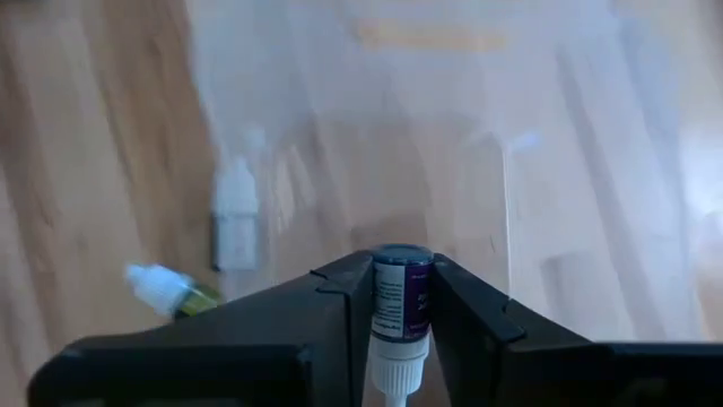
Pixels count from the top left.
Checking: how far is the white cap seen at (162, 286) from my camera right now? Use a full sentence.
From the viewpoint of this photo, the white cap seen at (162, 286) is 14.1 centimetres away.

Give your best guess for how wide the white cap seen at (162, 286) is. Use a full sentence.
The real-world width of the white cap seen at (162, 286) is close to 1.5 centimetres.

